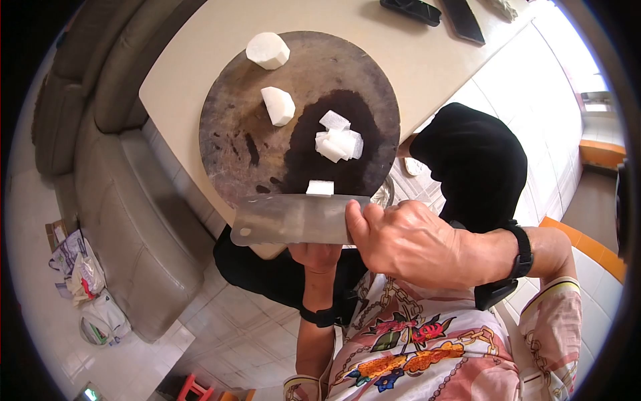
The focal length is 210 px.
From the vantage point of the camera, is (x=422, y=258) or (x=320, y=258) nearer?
(x=422, y=258)

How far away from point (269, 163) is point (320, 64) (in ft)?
0.535

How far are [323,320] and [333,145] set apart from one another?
0.898 feet

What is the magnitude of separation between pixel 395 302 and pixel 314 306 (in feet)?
0.439

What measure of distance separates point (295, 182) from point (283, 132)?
0.072 m

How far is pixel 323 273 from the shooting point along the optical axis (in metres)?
0.312

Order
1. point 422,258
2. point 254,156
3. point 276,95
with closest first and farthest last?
point 422,258, point 276,95, point 254,156

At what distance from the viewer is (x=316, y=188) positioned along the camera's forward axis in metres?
0.267

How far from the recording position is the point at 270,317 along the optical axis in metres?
1.025

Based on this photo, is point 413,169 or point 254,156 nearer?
point 254,156

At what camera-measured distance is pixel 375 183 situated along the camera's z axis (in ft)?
0.877

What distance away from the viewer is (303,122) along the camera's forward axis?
26.2 cm

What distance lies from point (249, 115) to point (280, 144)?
0.225 ft

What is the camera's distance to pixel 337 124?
0.248m

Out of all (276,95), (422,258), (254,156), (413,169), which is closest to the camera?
(422,258)

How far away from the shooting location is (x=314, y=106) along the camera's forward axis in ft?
0.833

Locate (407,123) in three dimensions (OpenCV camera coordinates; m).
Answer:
(0.135, -0.135, 0.273)

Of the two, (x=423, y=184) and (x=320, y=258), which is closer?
(x=320, y=258)

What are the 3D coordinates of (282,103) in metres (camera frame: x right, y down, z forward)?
(-0.045, -0.133, 0.227)

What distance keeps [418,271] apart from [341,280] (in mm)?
275

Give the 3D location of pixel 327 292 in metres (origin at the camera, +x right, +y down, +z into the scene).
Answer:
(0.013, 0.133, 0.320)

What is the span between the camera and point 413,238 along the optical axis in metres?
0.162

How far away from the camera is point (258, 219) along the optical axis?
0.747ft
